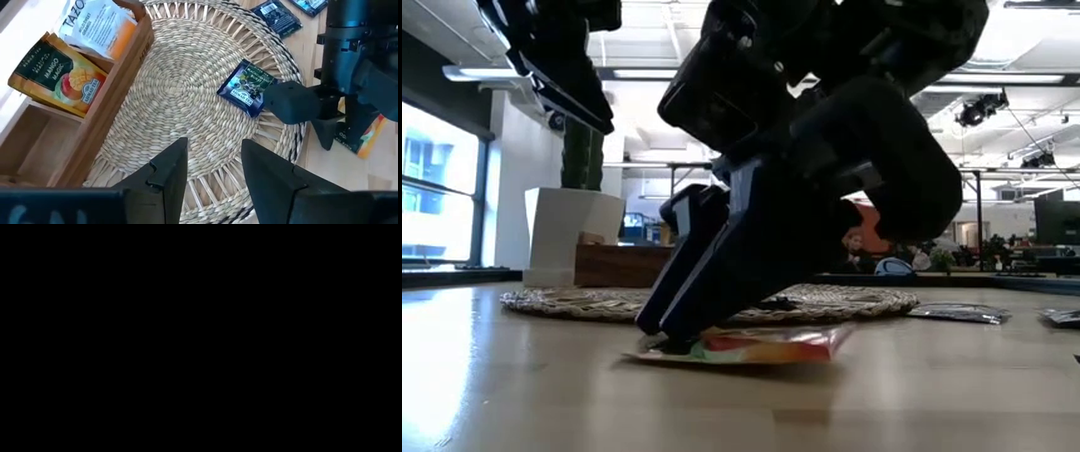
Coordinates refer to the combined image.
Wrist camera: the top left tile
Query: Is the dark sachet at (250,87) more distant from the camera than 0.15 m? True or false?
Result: true
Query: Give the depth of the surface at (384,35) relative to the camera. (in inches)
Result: about 7.3 in
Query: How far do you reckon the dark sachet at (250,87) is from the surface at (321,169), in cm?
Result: about 14.1 cm
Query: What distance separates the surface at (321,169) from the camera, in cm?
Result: about 25.9 cm
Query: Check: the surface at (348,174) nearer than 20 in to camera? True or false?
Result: true
